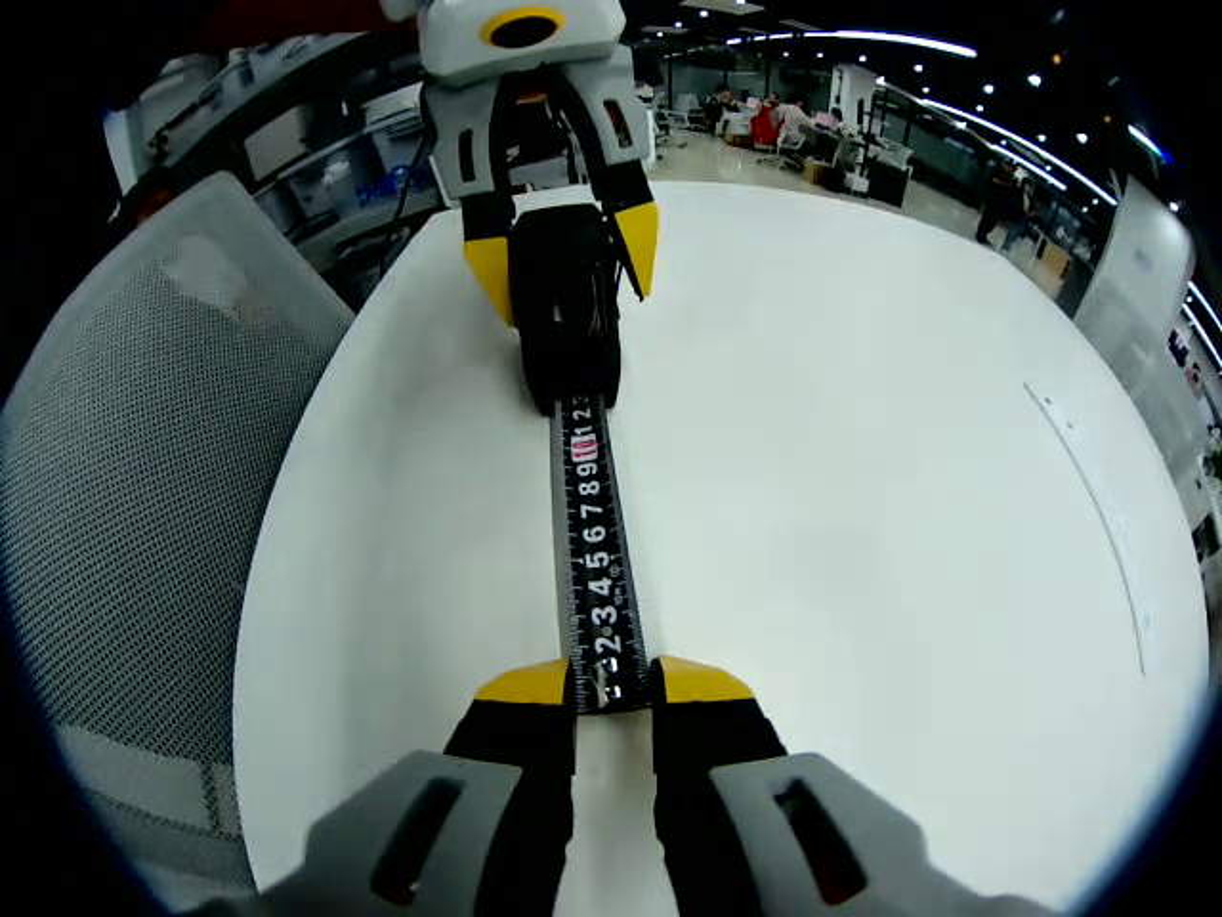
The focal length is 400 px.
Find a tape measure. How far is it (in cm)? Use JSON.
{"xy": [608, 658], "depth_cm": 11.8}
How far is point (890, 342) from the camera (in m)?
0.232
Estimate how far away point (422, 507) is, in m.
0.165
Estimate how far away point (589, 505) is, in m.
0.153
